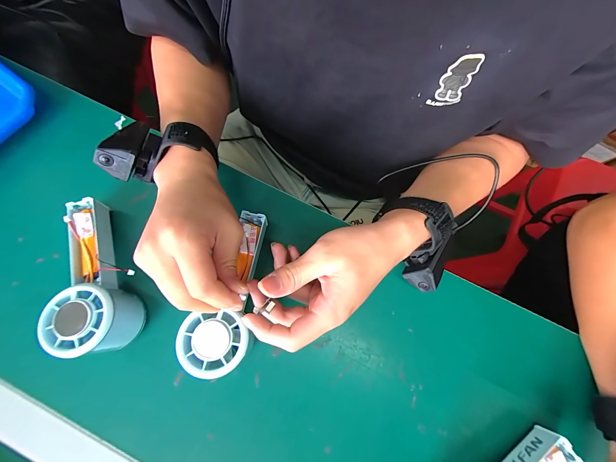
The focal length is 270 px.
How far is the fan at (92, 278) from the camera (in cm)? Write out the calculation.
Edge pixels: (98, 201), (61, 358)
Physical size ≈ 15.0 cm
Size in pixels = √((98 − 61)² + (358 − 201)²) = 161 px
Depth = focal length × physical size ÷ size in pixels = 270 × 15.0 ÷ 161 = 25.2 cm
